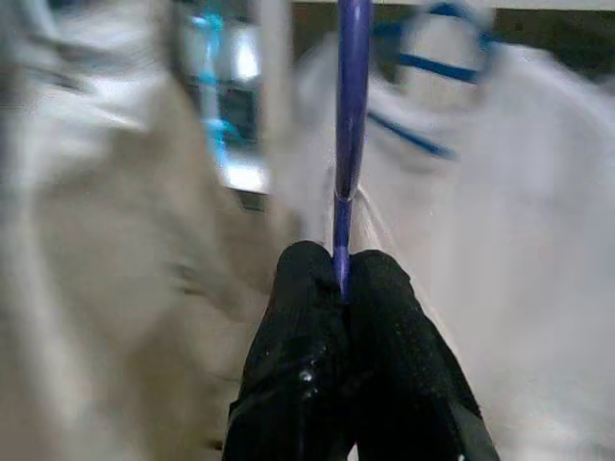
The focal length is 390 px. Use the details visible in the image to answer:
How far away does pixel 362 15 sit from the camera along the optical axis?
6.4 cm

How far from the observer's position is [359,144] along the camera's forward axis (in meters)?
0.075

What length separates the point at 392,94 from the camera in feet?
0.782

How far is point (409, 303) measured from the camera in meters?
0.069

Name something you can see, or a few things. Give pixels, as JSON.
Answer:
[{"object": "purple hanger", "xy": [351, 115]}]

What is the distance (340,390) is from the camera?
0.200 ft

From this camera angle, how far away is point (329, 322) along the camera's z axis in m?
0.065

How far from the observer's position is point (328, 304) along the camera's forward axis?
0.069 m

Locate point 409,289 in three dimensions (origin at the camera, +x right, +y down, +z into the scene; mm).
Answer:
(20, 12, 77)

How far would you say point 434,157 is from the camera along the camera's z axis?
23.1 cm
